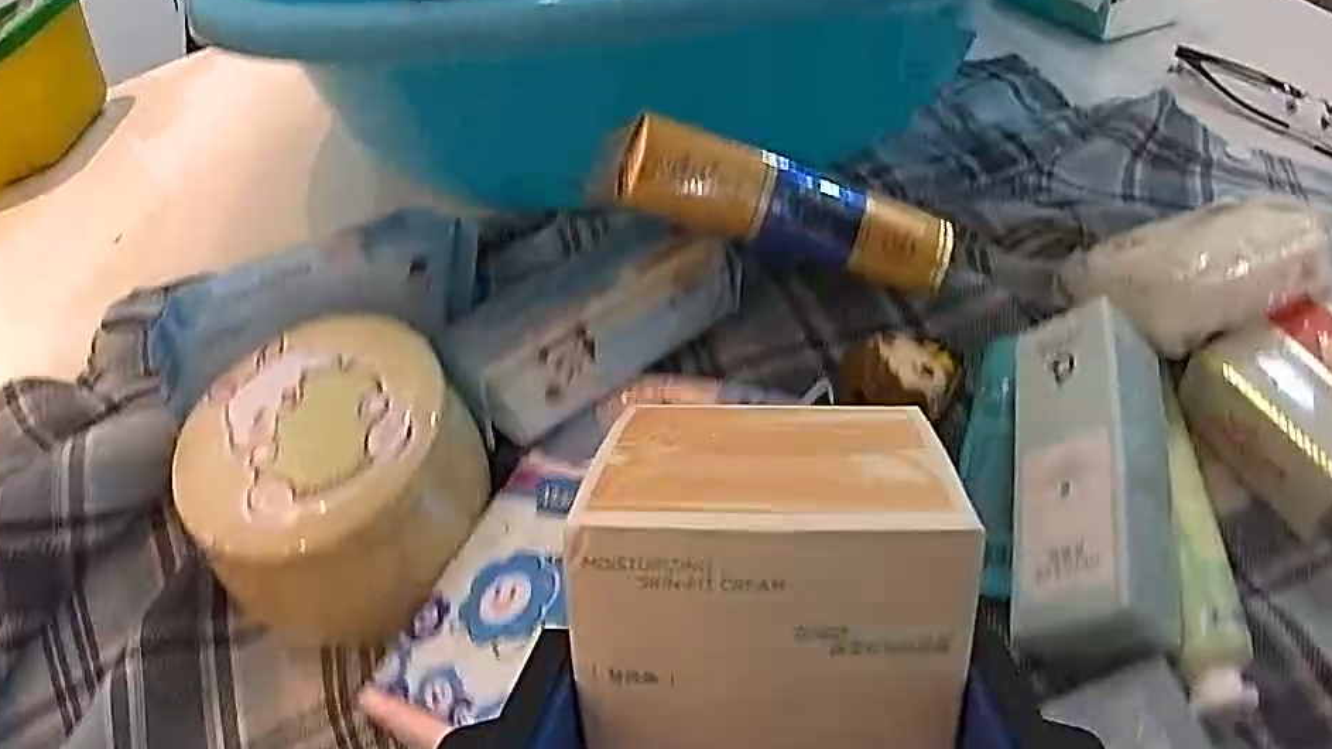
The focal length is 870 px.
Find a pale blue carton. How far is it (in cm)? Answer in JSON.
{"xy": [1081, 475], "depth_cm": 17.2}
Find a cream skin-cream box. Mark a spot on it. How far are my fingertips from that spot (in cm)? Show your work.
Where the fingertips would meet: at (767, 651), depth ≈ 13.1 cm
Cream skin-cream box: at (771, 587), depth ≈ 10.1 cm
Forward = object depth - fingertip depth = 10.1 - 13.1 = -3.0 cm
Right of the fingertips ≈ 0.1 cm
Down from the fingertips ≈ -1.6 cm
Total distance = √(forward² + right² + down²) = √((-3.0)² + 0.1² + (-1.6)²) = 3.4 cm
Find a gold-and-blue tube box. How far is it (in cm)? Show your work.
Location: (786, 199)
Edges: (765, 250), (794, 164)
Size in pixels = √((794 - 765)² + (250 - 164)²) = 91 px
Real size ≈ 2.1 cm
Distance = focal length × real size / size in pixels = 870 × 2.1 / 91 = 20.1 cm
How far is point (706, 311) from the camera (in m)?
0.230
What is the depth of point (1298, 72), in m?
0.383
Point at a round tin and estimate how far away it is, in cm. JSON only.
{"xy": [326, 461], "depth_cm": 16.0}
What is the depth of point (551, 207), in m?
0.271
